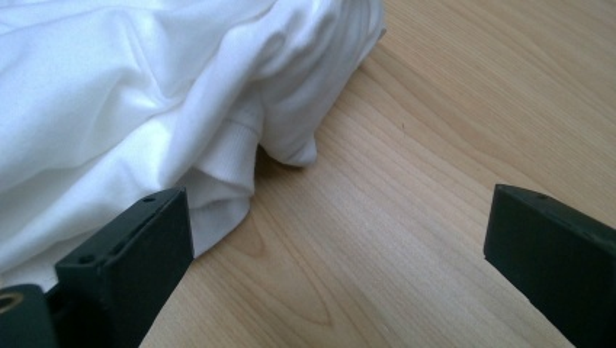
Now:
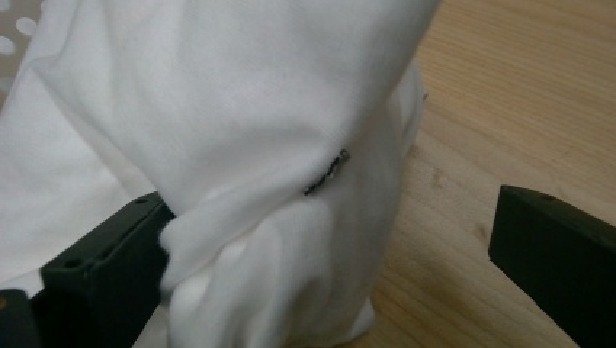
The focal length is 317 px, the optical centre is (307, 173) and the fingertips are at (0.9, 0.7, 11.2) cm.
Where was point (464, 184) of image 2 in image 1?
[405, 107]
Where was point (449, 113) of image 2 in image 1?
[395, 56]
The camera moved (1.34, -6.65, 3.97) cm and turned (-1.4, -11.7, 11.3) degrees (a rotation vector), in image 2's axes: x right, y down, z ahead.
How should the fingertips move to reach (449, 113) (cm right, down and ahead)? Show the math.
Same point in image 1: (395, 56)
Lens distortion: small
With the camera's turn undone = (395, 56) rotated by (1.4, 11.7, -11.3) degrees = (442, 15)
Parallax in y = 15 - 113 = -98 px
Pixels from centre = 15 - 173 = -158 px
Depth = (focal length * move down - pixels from centre * move ahead) / parallax = (317 * (-6.65) - (-158) * 3.97) / (-98) = (-2108.05 - (-627.26)) / (-98) = -1480.79 / (-98) = 15.1 cm
Right of the camera = (x - centre x) * depth / focal length = (449 - 307) * 15.1 / 317 = 6.8 cm
Down from the camera = (y - centre y) * depth / focal length = (113 - 173) * 15.1 / 317 = -2.9 cm
From the fingertips = (right, down, depth) - fingertips = (6.8, -2.9, 15.1) - (0.9, 0.7, 11.2) = (5.9, -3.6, 3.9) cm
Would the fingertips close on that exact spot? no
